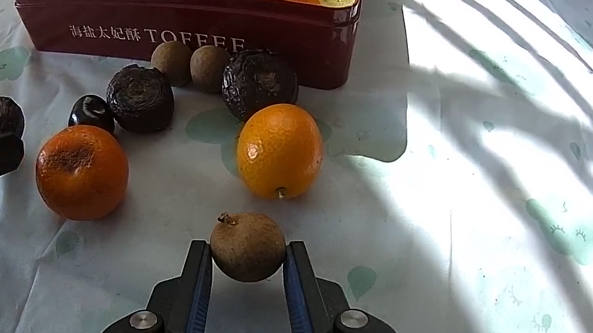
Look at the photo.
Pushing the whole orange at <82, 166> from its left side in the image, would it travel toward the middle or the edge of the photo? the middle
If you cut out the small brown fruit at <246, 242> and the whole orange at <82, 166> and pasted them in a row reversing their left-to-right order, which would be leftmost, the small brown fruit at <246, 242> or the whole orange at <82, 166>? the small brown fruit
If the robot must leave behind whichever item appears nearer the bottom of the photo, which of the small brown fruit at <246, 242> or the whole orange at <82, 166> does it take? the whole orange
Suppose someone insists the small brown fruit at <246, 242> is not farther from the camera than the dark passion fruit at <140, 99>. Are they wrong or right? right
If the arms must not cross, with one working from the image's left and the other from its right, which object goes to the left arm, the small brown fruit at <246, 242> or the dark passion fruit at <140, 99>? the dark passion fruit
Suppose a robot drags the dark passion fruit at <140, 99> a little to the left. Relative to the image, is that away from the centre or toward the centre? away from the centre
